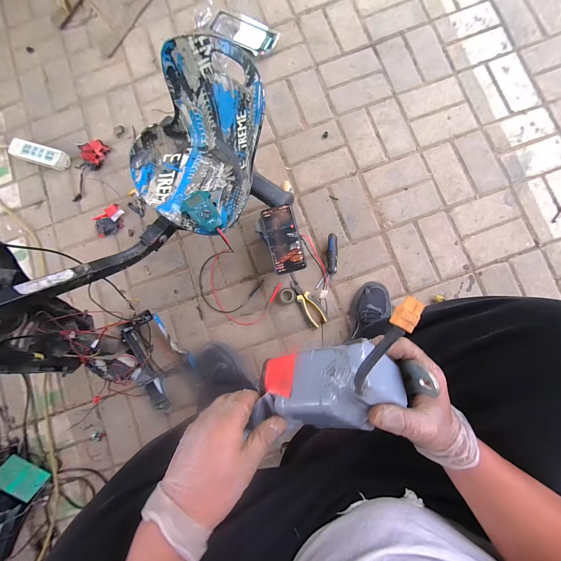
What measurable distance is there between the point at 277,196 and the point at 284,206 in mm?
49

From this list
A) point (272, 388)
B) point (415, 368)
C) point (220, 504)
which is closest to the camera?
point (220, 504)

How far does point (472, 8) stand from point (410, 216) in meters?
0.715

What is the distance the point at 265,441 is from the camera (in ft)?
0.756

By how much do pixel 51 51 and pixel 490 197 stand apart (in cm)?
158.4

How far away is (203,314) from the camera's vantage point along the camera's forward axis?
0.726 metres

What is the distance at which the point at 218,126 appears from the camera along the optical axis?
0.583 m

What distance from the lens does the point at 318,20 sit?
2.608ft

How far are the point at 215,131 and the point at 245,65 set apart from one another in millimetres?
173

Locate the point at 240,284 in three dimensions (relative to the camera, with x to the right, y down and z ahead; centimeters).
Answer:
(-12.4, 1.3, 72.6)

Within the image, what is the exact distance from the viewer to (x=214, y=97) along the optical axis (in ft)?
1.763

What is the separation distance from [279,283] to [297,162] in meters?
0.390

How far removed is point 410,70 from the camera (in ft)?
2.469

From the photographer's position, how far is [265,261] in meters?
0.726

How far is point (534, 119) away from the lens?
71.4 cm

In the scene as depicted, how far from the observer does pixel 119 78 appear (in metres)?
0.828

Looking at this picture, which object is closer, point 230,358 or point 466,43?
point 230,358

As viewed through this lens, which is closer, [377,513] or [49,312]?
[377,513]

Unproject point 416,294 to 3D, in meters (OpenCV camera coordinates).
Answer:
(0.403, 0.042, 0.696)

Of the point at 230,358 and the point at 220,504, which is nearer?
the point at 220,504

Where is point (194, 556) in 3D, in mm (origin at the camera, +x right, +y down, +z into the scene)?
(-64, 204, 174)

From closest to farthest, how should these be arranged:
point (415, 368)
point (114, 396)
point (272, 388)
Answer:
point (415, 368), point (272, 388), point (114, 396)

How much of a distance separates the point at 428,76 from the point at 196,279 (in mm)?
975
